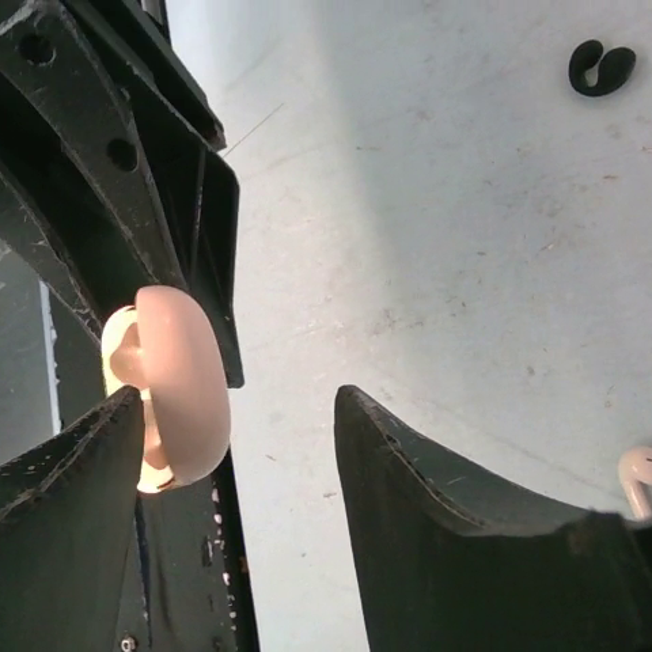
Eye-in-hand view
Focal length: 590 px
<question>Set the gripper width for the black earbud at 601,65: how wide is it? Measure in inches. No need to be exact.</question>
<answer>about 1 inch</answer>
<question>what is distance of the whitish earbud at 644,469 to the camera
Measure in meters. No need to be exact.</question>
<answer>about 0.23 meters</answer>
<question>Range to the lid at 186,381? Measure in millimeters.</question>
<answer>about 152 millimeters</answer>
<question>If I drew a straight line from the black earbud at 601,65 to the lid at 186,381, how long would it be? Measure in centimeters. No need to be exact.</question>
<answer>about 24 centimeters</answer>
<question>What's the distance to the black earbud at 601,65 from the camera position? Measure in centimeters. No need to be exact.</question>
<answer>about 26 centimeters</answer>
